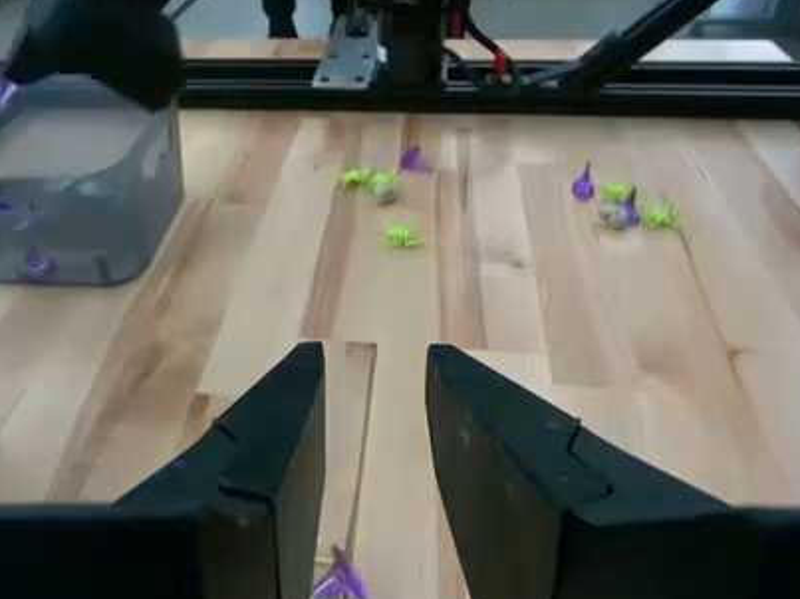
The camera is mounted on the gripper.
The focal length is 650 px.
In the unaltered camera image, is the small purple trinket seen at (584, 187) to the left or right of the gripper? right
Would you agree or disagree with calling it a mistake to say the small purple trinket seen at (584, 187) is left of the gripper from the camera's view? agree
